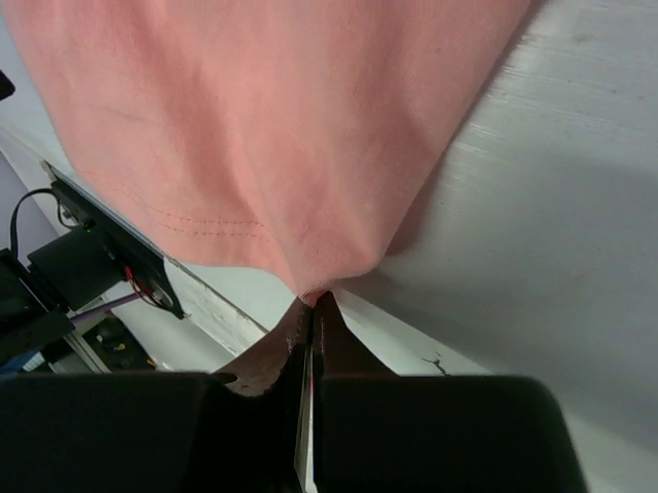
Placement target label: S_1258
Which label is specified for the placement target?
The specified placement target label is S_1258.

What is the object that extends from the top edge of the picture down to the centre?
It is a piece of fabric with a stitched hem.

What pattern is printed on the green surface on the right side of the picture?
That surface is whitish-grey, not green, and has no printed pattern.

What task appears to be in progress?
Gripping and manipulating a piece of fabric.

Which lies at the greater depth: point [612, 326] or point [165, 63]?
Point [165, 63].

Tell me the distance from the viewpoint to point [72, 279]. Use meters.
0.337m.

